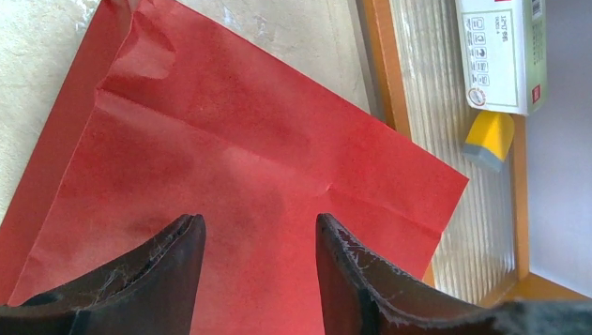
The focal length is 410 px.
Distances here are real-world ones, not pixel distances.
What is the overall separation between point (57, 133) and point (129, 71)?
5.3cm

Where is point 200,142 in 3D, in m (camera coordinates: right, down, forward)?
(-0.040, -0.010, 0.165)

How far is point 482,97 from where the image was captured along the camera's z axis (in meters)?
0.350

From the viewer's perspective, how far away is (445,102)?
1.206ft

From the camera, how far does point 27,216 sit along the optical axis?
0.159 meters

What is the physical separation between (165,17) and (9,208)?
12.5 cm

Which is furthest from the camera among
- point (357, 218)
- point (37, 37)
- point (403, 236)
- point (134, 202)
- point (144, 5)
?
point (403, 236)

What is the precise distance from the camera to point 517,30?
0.298 metres

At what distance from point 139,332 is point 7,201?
0.162 m

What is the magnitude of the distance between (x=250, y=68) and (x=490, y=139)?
286mm

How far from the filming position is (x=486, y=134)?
1.219ft

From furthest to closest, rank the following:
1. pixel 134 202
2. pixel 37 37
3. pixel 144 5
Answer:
1. pixel 37 37
2. pixel 134 202
3. pixel 144 5

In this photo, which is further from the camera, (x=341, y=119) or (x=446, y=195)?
(x=446, y=195)

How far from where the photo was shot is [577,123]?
39.7cm

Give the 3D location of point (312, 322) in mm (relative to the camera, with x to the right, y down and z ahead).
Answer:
(9, 90, 237)

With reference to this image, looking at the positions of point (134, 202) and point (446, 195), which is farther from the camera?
point (446, 195)

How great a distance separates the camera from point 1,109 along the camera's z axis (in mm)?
183

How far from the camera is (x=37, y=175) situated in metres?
0.165

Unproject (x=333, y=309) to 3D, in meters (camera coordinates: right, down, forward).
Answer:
(0.010, 0.037, 0.106)

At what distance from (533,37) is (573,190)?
21.3 cm

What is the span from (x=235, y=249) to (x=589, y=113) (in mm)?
369

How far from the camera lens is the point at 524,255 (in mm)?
517

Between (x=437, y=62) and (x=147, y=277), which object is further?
(x=437, y=62)
